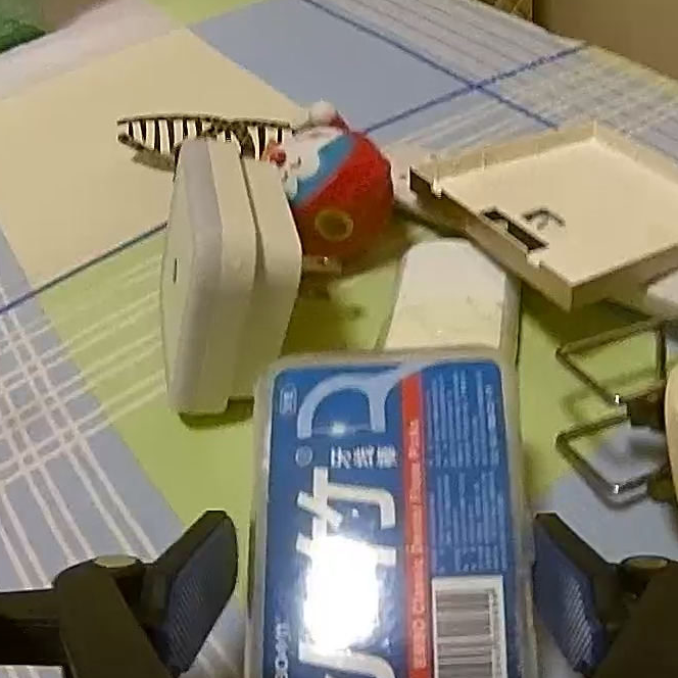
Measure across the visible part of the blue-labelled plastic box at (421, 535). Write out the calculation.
Real size ≈ 5.1 cm
Opposite edges: (252, 534), (532, 536)
Size in pixels = √((532 - 252)² + (536 - 534)²) = 280 px
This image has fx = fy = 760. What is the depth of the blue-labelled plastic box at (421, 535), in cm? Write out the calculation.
Depth = focal length × real size / size in pixels = 760 × 5.1 / 280 = 13.8 cm
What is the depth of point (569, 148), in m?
0.286
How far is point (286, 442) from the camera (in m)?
0.145
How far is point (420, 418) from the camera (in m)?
0.146
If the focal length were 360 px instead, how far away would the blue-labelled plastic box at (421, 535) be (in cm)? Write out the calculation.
Depth = focal length × real size / size in pixels = 360 × 5.1 / 280 = 6.6 cm
